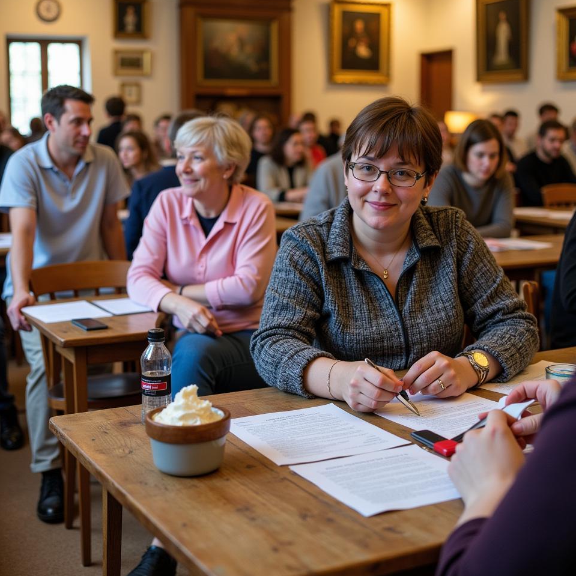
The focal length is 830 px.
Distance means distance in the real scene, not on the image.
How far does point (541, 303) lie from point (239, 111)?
24.7ft

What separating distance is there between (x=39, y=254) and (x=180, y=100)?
331 inches

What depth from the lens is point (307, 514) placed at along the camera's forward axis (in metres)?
1.19

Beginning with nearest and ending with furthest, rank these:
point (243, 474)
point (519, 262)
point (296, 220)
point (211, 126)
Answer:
point (243, 474) → point (211, 126) → point (519, 262) → point (296, 220)

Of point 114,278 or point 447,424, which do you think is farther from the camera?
point 114,278

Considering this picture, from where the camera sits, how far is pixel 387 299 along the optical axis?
1.99 metres

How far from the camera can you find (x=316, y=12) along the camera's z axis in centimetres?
1237

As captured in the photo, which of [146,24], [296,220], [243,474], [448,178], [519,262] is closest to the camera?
[243,474]

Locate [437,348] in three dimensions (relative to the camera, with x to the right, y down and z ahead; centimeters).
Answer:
(36, 15, 202)

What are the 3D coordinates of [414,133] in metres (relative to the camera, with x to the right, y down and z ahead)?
(0.29, -0.36, 1.93)

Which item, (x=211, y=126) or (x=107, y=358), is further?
(x=211, y=126)

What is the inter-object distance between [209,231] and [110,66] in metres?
8.97

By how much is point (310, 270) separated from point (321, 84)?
1103 cm

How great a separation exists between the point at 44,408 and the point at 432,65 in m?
11.3

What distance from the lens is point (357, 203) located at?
2000 mm

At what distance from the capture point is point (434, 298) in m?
2.02

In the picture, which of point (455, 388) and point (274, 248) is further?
point (274, 248)

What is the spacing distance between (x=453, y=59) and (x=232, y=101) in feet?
11.4

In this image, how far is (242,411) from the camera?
168 cm

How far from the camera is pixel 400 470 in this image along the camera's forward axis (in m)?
1.34

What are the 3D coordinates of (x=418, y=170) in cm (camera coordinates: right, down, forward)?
(31, -28, 196)

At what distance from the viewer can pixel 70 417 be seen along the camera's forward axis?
1.65 metres

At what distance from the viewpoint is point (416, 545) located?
109 centimetres
